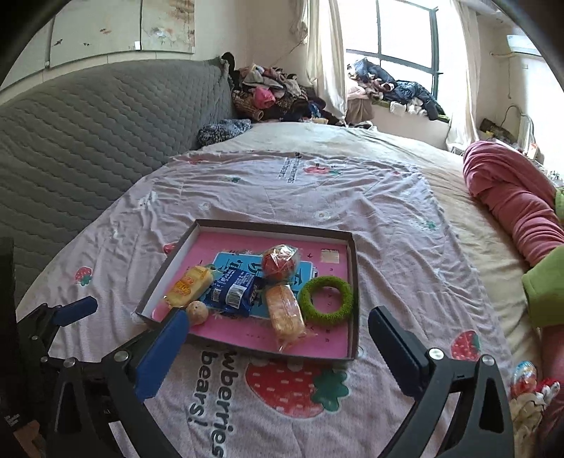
From the camera's viewpoint, the farther of the spot at (427, 124) and the spot at (426, 165) is the spot at (427, 124).
The estimated depth of the spot at (271, 378) from the camera is 22.5 centimetres.
In the real scene, the spot at (447, 312) and the spot at (426, 165) are separated by 83.0 centimetres, point to point.
The camera is separated from the spot at (211, 168) by 71.3 centimetres.
The z-distance from the camera to the spot at (363, 131) is 126.7 centimetres.
For the spot at (447, 312) versus the spot at (122, 242), closer to the camera is the spot at (447, 312).
